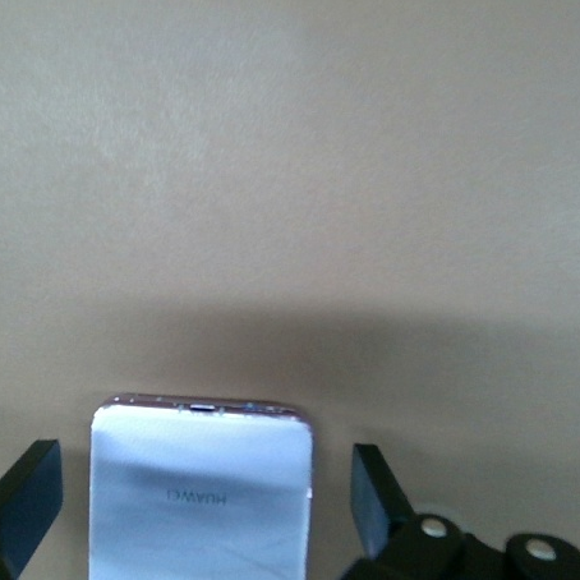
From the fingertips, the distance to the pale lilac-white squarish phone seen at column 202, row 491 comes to 0.013 m.
